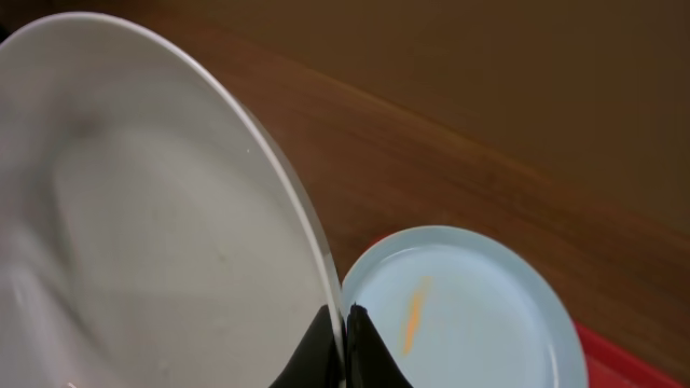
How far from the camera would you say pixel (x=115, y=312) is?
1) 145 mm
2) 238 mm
1
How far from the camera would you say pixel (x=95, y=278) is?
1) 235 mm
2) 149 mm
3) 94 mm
2
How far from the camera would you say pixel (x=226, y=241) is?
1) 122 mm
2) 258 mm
1
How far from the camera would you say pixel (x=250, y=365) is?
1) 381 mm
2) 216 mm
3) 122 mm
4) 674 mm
3
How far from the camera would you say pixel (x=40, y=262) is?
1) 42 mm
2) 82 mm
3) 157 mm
3
